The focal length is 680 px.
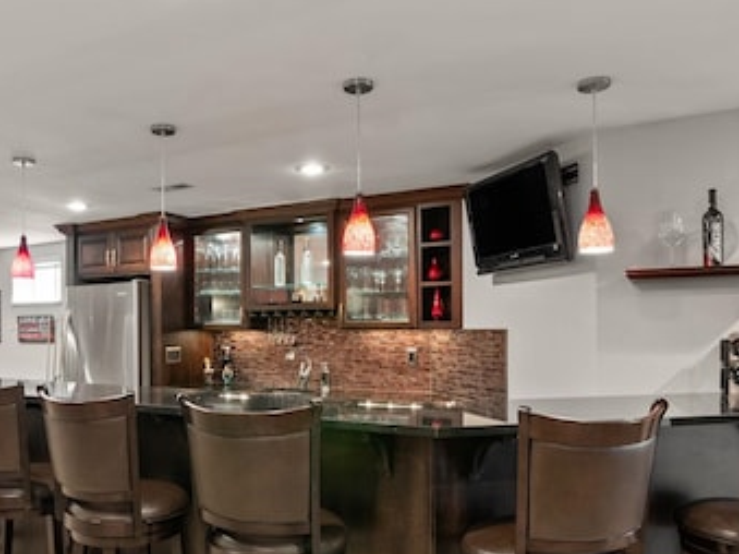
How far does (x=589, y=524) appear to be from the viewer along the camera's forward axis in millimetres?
1839

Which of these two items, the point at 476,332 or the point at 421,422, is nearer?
the point at 421,422

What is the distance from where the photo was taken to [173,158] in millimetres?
3881

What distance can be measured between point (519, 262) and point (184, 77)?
2164 millimetres

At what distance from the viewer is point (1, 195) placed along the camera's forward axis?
4.64m

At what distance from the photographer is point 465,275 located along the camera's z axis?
4.85 m

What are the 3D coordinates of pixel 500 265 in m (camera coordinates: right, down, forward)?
(0.75, -0.06, 4.20)

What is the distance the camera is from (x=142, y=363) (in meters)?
5.40

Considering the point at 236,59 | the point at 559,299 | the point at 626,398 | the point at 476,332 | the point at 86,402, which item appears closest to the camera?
the point at 86,402

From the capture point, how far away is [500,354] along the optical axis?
4666 millimetres

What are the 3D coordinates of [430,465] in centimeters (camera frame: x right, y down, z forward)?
(19, 62, 225)

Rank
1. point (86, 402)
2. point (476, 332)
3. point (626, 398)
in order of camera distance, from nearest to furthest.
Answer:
1. point (86, 402)
2. point (626, 398)
3. point (476, 332)

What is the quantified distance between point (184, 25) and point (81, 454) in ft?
4.81

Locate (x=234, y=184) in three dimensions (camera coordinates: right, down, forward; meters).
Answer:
(-0.92, -0.62, 4.59)

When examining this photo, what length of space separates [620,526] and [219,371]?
4.45 meters

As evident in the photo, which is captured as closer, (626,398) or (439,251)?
(626,398)

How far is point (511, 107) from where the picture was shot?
3.29 metres

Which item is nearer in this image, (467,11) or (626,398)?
(467,11)

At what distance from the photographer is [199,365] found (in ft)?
19.1

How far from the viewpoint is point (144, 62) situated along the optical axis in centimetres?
253

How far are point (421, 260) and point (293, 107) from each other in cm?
212

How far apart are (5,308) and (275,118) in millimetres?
5713

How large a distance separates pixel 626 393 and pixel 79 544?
2.59 m
